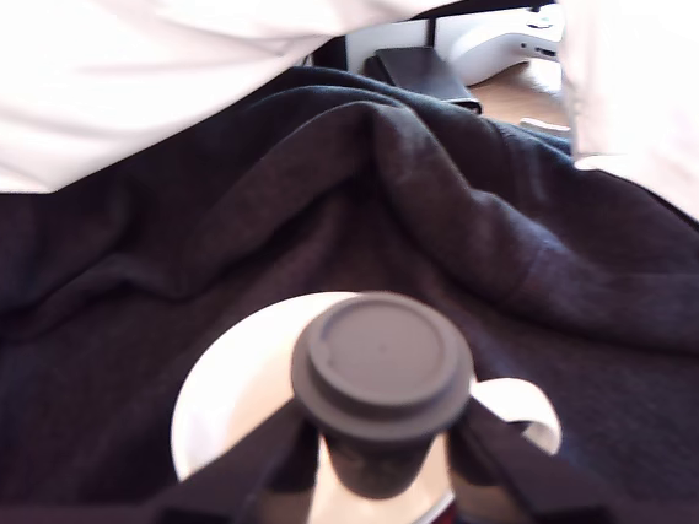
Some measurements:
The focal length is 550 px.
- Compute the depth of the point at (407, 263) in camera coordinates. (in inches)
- 12.4 in
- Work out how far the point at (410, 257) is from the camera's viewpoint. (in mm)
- 317 mm
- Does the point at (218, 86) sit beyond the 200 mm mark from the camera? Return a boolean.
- true
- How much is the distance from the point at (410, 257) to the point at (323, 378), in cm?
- 23.4 cm
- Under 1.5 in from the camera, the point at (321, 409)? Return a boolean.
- false
